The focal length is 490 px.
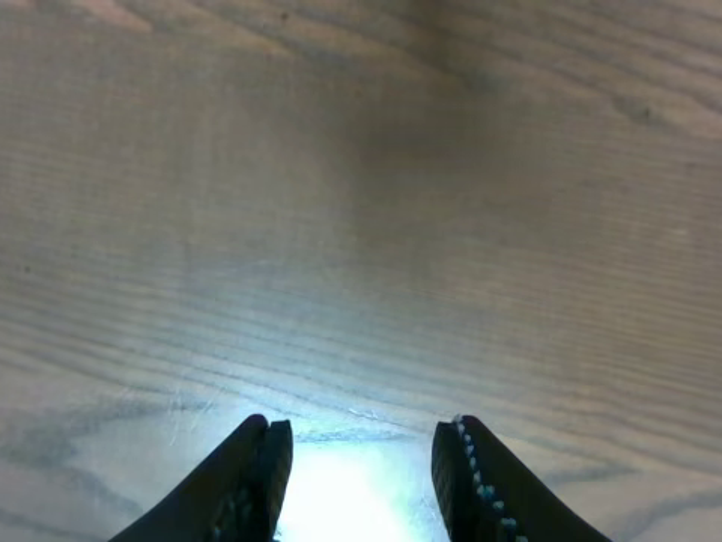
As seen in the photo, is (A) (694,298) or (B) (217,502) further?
(A) (694,298)

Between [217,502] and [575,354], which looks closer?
[217,502]

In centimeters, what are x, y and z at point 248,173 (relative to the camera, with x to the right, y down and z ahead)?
(-5.7, -4.9, 24.7)

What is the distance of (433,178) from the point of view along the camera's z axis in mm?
250

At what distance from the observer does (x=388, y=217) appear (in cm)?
25.0

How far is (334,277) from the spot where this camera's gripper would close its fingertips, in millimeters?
157

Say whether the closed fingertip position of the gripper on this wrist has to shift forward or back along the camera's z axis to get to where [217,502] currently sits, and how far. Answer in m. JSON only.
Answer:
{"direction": "back", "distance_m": 0.033}

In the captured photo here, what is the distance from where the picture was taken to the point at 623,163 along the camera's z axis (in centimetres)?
25.4

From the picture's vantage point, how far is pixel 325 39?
0.813 ft

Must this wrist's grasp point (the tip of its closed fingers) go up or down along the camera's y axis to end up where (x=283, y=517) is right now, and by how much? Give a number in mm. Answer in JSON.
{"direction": "down", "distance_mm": 93}

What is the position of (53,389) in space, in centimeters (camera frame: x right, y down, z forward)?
(-15.5, 5.9, 24.4)

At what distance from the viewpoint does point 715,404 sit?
10.13 inches

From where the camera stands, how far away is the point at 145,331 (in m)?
0.246

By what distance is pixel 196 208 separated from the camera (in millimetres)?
246

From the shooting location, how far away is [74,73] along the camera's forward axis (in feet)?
0.797

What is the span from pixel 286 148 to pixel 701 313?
23.5 cm

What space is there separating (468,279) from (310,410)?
105 millimetres

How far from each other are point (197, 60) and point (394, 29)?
10.1cm

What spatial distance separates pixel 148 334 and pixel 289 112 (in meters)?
0.133

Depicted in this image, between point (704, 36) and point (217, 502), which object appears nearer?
point (217, 502)

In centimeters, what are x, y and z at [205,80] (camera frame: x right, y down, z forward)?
(-7.9, -9.6, 24.6)

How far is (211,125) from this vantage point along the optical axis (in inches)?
9.68

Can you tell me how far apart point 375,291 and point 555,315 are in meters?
0.095

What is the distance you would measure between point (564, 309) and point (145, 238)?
0.218m

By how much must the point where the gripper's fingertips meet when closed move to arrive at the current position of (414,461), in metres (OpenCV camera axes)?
(0.028, 0.064, 0.156)
